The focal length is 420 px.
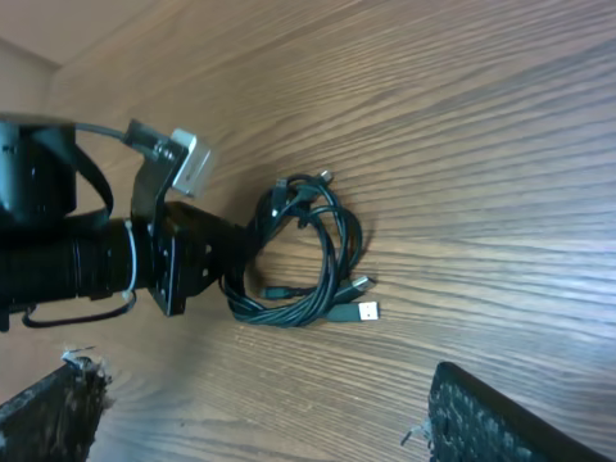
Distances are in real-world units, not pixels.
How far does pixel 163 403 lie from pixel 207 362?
0.276ft

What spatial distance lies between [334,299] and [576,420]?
6.23 inches

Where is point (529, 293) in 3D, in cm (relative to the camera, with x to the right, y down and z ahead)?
(12.8, 3.6, 25.3)

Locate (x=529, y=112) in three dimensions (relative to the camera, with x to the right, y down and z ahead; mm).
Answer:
(138, -74, 271)

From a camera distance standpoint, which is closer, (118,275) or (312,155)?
(118,275)

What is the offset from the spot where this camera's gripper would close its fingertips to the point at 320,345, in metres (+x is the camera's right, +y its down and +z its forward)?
(0.017, 0.056, 0.236)

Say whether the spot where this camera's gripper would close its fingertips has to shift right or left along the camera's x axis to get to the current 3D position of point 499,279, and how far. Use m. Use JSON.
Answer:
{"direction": "right", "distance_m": 0.124}

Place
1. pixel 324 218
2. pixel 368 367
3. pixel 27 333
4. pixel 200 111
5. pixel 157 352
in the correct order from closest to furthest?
pixel 368 367 < pixel 324 218 < pixel 157 352 < pixel 200 111 < pixel 27 333

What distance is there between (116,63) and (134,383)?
20.48 inches

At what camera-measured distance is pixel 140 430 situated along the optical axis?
45.0 centimetres

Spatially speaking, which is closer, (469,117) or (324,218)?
(469,117)

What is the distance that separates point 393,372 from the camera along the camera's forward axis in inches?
11.49

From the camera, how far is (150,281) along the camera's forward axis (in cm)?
30.1

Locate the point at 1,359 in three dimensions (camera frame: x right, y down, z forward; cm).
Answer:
(-60.0, 25.3, 76.3)

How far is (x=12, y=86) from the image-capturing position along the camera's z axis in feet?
2.700

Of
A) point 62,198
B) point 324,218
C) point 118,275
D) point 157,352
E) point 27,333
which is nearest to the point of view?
point 62,198

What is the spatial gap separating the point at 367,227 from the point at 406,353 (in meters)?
0.095

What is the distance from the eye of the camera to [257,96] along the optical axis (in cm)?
43.4

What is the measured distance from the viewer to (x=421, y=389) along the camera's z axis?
0.915 feet

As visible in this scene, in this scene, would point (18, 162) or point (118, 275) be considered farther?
point (118, 275)

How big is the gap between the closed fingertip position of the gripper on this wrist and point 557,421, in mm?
209

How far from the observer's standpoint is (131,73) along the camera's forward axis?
63.0 centimetres

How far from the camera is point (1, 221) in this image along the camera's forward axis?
0.764ft

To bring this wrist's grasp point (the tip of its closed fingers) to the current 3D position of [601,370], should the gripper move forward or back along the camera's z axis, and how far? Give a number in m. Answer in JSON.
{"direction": "forward", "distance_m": 0.132}

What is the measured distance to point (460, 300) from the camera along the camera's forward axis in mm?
275

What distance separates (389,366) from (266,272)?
138mm

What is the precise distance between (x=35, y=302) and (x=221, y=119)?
0.282 metres
